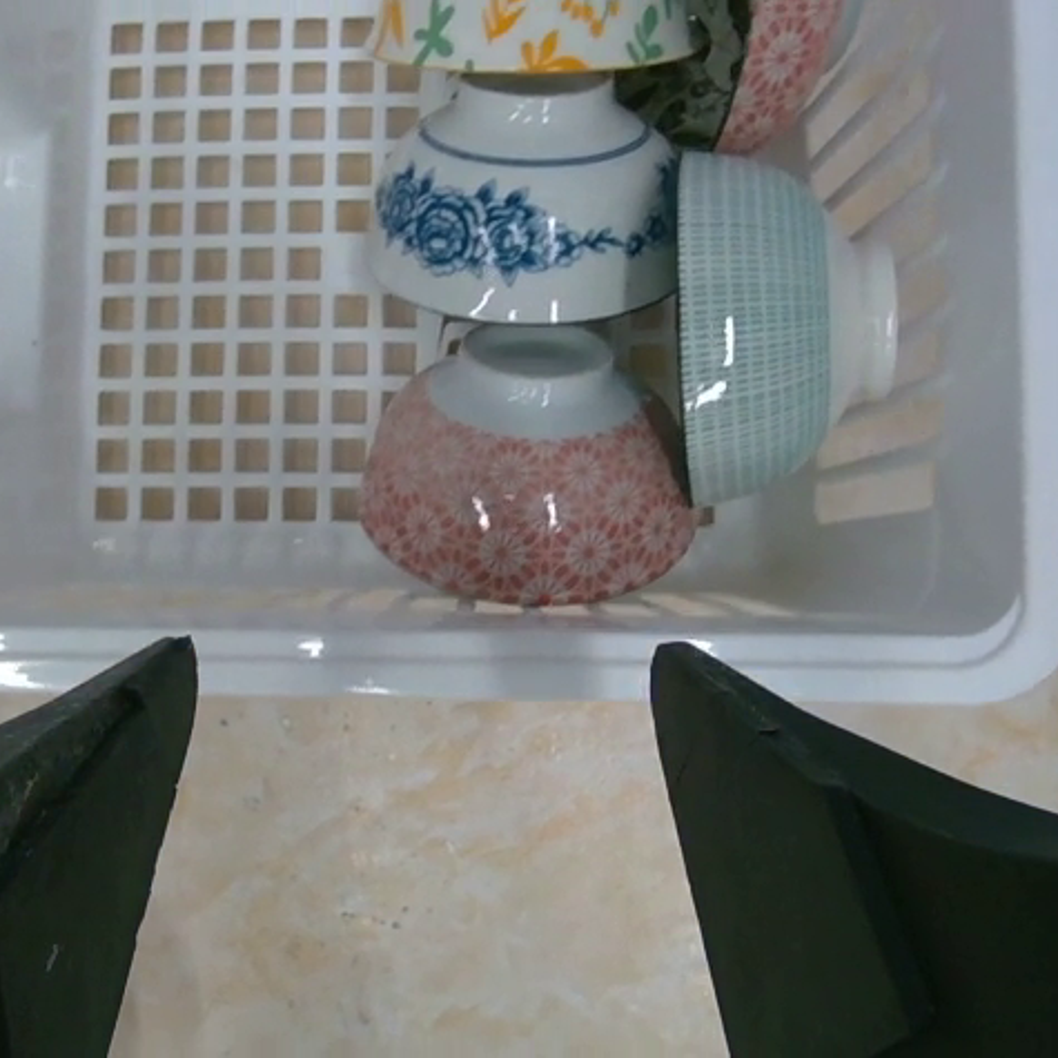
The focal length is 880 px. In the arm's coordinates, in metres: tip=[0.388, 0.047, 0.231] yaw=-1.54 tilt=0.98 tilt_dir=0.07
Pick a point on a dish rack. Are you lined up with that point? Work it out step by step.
Dish rack: at (72, 355)
Spot straight below the gripper: (445, 640)
Gap right in the picture ≈ -0.164 m
Gap up in the picture ≈ 0.114 m
Picture right, in the arm's axes = (cos(yaw), sin(yaw)) = (cos(-1.54), sin(-1.54)) = (0.031, -1.000)
Picture up, in the arm's axes = (-sin(yaw), cos(yaw)) = (1.000, 0.031)
Move = gap right × picture right + gap up × picture up = -0.164 × (0.031, -1.000) + 0.114 × (1.000, 0.031) = (0.109, 0.168) m
Goal = tip + move = (0.388, 0.047) + (0.109, 0.168) = (0.497, 0.215) m
Length of the move = √(0.109² + 0.168²) = 0.200 m
Lined up (within 0.02 m)? 0.200 ≥ 0.02, so no
